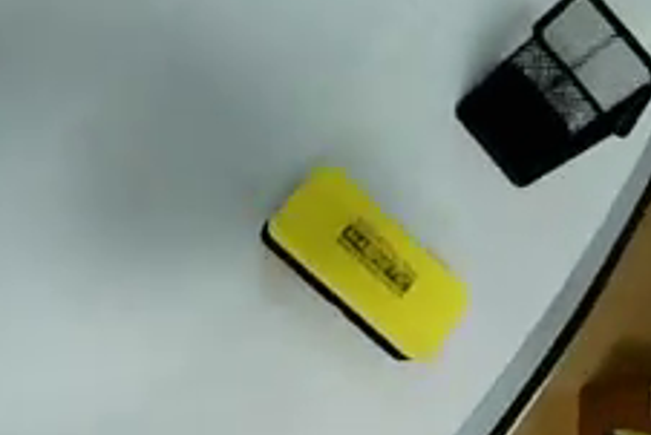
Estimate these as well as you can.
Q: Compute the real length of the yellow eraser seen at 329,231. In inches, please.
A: 4.4 inches
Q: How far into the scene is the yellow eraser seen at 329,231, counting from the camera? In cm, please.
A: 30.5 centimetres
